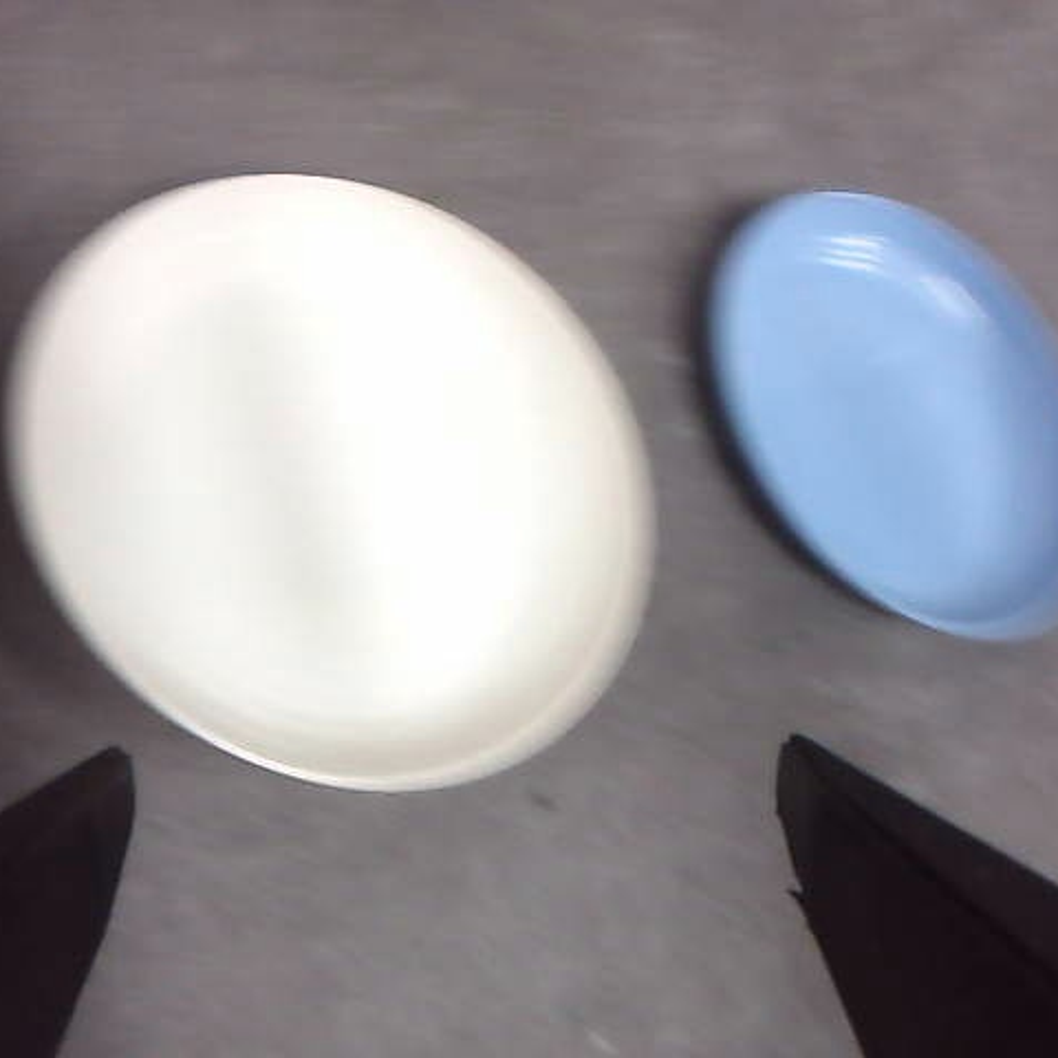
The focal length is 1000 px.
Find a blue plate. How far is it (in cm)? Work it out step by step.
Location: (907, 406)
Opposite edges: (771, 206), (1050, 624)
Size in the image = sqrt((1050 - 771)**2 + (624 - 206)**2) = 503 px
Actual size ~ 21.1 cm
Depth = focal length * actual size / size in the image = 1000 * 21.1 / 503 = 41.9 cm
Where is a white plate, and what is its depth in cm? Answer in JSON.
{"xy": [333, 474], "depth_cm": 33.7}
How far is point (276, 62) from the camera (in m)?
0.382
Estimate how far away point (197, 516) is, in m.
0.313
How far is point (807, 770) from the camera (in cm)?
11.1
